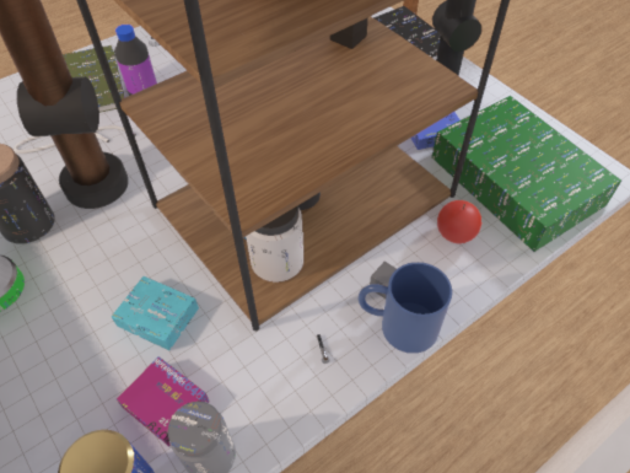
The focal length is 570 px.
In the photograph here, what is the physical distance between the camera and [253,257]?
2.592 feet

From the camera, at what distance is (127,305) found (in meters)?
0.780

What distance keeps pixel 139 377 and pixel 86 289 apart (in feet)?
0.612

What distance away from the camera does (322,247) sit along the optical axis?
0.858 m

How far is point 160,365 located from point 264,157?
292 mm

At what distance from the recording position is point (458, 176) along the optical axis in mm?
887

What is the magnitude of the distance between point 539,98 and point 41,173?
1925 millimetres

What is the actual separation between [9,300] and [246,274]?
36.8 centimetres

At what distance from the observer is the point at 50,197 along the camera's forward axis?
36.90 inches

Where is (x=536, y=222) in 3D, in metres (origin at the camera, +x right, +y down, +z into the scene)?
(0.322, -0.019, 0.826)

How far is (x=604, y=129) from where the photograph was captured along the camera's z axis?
7.072 feet

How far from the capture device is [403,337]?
73.4 centimetres

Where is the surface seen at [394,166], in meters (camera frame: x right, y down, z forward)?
(0.134, -0.117, 0.957)

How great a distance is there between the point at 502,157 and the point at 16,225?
2.418 feet

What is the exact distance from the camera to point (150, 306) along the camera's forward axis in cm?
77.8

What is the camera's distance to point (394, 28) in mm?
1168

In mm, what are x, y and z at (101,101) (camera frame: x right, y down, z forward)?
(-388, -245, 1057)

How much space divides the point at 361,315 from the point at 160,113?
37.9cm
